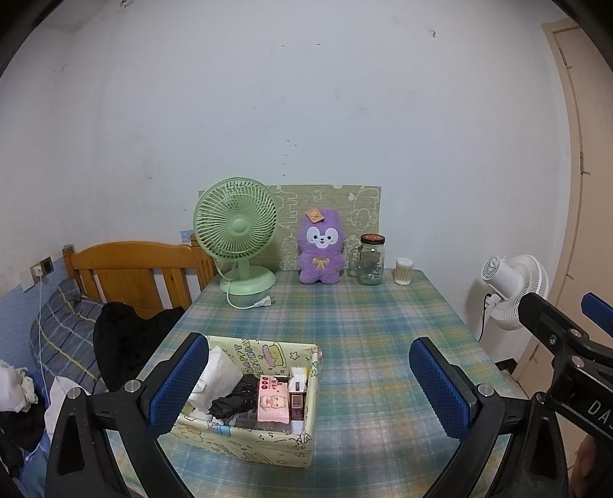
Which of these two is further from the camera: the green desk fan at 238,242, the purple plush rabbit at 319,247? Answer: the purple plush rabbit
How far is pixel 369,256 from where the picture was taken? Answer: ~68.0 centimeters
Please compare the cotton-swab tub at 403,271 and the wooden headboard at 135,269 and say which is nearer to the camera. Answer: the cotton-swab tub
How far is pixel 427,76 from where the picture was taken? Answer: ~59.0 centimeters
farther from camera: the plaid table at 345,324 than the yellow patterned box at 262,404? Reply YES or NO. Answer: YES
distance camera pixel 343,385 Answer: ~35.4 centimeters
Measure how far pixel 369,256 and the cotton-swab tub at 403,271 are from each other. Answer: ~11.6 centimeters
